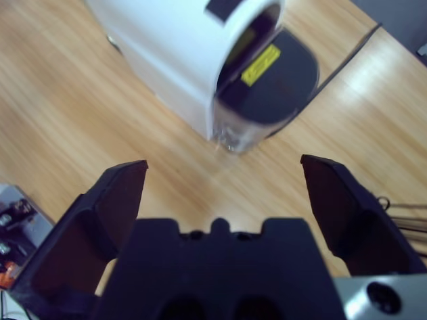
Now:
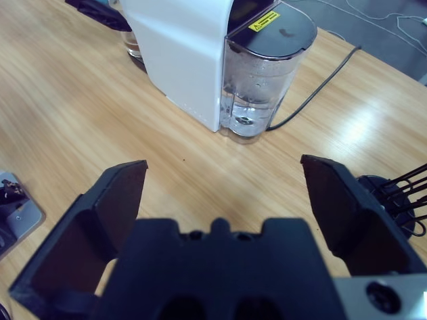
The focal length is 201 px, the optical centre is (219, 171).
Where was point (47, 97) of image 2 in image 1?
[28, 95]
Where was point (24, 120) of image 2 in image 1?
[11, 125]
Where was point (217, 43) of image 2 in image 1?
[206, 96]
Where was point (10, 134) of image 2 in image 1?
[1, 142]
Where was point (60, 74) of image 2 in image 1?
[35, 63]
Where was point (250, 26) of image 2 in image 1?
[243, 76]
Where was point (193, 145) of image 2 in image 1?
[186, 154]
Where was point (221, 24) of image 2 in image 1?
[210, 84]
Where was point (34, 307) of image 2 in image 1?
on the gripper
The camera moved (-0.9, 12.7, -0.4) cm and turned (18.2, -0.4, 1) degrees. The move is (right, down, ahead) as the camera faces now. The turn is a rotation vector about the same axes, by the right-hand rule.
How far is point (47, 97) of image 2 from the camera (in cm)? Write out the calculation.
Match in image 1: (28, 95)
Lens distortion: too large to triangulate
Depth ≈ 37.2 cm
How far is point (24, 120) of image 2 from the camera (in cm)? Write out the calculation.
Match in image 1: (11, 125)
Lens distortion: too large to triangulate
Depth ≈ 34.9 cm
